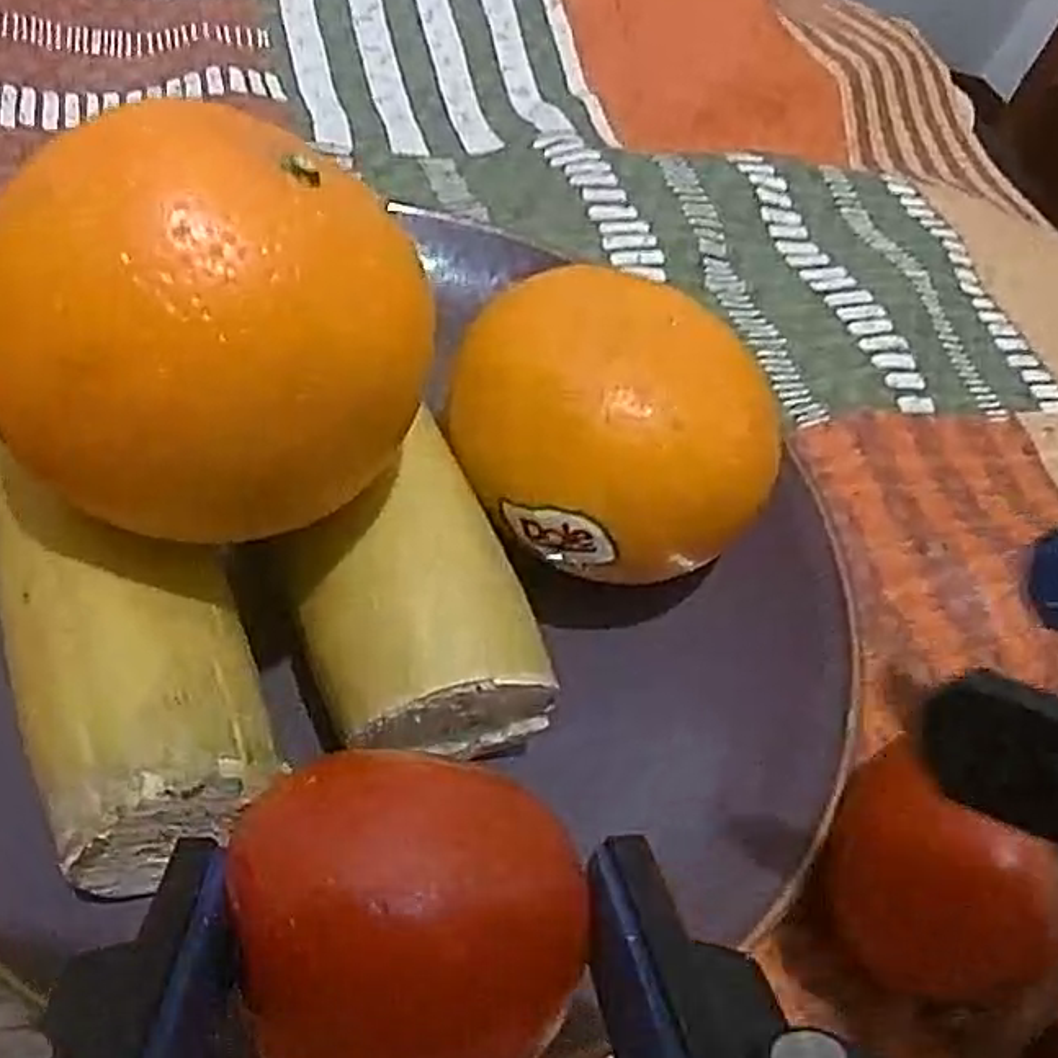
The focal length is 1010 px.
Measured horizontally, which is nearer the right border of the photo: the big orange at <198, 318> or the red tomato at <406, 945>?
the red tomato
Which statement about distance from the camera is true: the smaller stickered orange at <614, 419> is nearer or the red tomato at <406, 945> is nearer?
the red tomato is nearer
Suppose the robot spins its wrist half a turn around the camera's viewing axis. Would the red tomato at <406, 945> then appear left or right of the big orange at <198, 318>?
left
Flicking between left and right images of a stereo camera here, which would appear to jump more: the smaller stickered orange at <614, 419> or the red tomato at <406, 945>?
the red tomato
